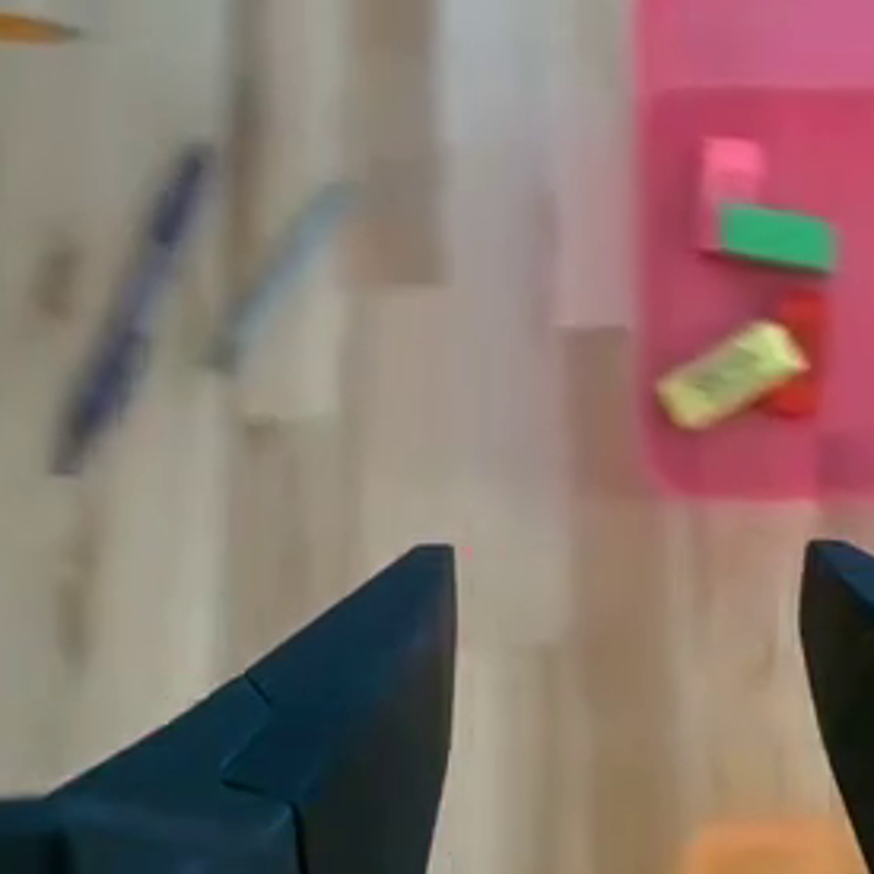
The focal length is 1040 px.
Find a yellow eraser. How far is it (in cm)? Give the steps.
Pixel: (754, 360)
Endpoints: (667, 413), (790, 340)
Size in pixels = √((790 - 667)² + (413 - 340)²) = 143 px
True size ≈ 5.3 cm
Distance from the camera = focal length · true size / size in pixels = 1040 · 5.3 / 143 = 38.5 cm
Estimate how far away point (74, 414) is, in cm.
39.2
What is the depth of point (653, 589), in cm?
38.1
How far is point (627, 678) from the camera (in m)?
0.374
